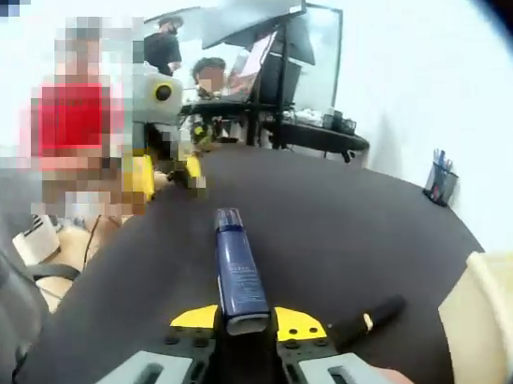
| the dark blue cosmetic bottle physical width | 0.025 m |
| the slim black cosmetic tube at (368, 320) to the dark blue cosmetic bottle at (237, 269) straight line | 0.106 m |
| the dark blue cosmetic bottle/the black table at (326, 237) closer to camera | the dark blue cosmetic bottle |
